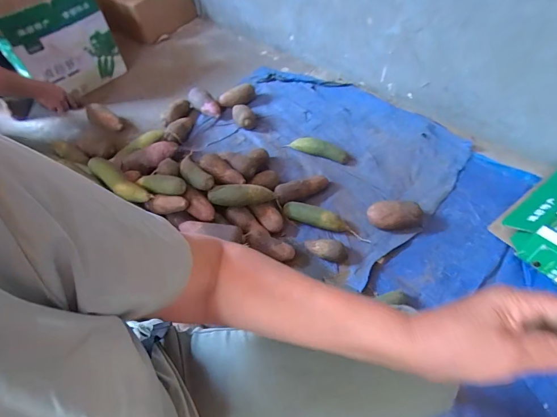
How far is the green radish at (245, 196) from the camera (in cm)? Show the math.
Edge pixels: (207, 196), (275, 194)
True span: about 19.7 cm
Apparent span = sqrt((275 - 207)^2 + (196 - 194)^2) = 68 px
Focal length: about 320 px
Distance from the camera = focal length * true span / apparent span = 320 * 19.7 / 68 = 92.7 cm
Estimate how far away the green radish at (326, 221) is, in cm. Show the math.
Edge pixels: (283, 213), (369, 240)
True span: about 26.7 cm
Apparent span = sqrt((369 - 283)^2 + (240 - 213)^2) = 90 px
Distance from the camera = focal length * true span / apparent span = 320 * 26.7 / 90 = 94.9 cm
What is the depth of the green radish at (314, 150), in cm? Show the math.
Edge pixels: (291, 142), (352, 160)
True span: about 22.2 cm
Apparent span = sqrt((352 - 291)^2 + (160 - 142)^2) = 64 px
Distance from the camera = focal length * true span / apparent span = 320 * 22.2 / 64 = 111.0 cm
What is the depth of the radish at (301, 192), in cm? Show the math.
Edge pixels: (276, 195), (329, 183)
True span: about 17.0 cm
Apparent span = sqrt((329 - 276)^2 + (195 - 183)^2) = 54 px
Distance from the camera = focal length * true span / apparent span = 320 * 17.0 / 54 = 100.7 cm
